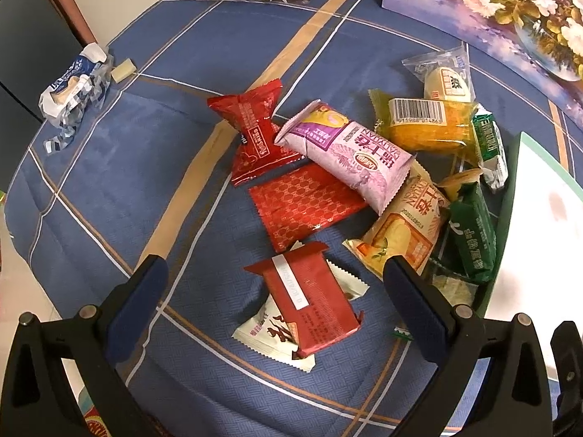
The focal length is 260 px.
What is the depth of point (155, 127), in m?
0.26
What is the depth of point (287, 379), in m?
0.15
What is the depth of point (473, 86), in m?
0.24
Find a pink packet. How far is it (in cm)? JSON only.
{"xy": [349, 151], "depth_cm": 17.1}
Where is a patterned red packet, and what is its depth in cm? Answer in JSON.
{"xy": [303, 201], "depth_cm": 20.0}
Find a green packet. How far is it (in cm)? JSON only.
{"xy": [472, 228], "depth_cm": 13.4}
